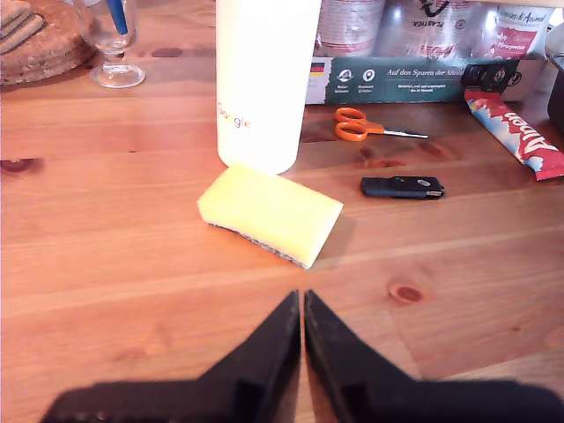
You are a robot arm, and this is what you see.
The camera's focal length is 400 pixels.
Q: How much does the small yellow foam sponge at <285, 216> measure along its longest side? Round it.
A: 9 centimetres.
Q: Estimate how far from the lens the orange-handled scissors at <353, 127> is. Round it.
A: 37 centimetres.
